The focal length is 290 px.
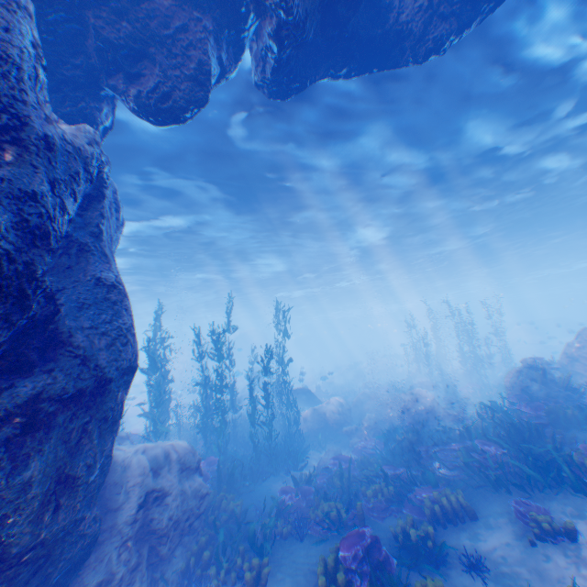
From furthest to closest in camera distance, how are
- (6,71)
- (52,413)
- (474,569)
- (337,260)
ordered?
(337,260)
(474,569)
(52,413)
(6,71)

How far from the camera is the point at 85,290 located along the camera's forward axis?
17.0 ft

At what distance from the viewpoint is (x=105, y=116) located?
6270 mm

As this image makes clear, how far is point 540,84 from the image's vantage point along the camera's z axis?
9.64 metres

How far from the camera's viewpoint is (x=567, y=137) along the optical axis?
1246cm

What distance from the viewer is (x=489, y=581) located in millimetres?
5938

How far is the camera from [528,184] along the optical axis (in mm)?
16219

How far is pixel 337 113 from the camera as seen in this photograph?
9.95 meters

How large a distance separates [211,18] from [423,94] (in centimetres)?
732

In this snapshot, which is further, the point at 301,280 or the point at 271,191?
the point at 301,280

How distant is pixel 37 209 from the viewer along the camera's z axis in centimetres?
368

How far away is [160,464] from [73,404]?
11.5 ft

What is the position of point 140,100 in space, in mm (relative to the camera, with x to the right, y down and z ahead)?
(-2974, -3759, 5715)

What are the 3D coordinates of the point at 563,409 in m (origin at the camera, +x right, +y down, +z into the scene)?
(9.57, 4.11, 10.40)

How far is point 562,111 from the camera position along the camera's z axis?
1094 cm

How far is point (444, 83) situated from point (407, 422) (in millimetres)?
14987

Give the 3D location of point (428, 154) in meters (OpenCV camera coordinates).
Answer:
(5.84, -6.00, 12.67)

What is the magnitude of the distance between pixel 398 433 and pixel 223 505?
9754 millimetres

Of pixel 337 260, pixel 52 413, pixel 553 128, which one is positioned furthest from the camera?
pixel 337 260

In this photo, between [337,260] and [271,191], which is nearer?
[271,191]

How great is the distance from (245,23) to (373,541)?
11063 millimetres

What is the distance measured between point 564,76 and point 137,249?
21.9 meters

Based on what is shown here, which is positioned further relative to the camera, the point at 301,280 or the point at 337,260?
the point at 301,280
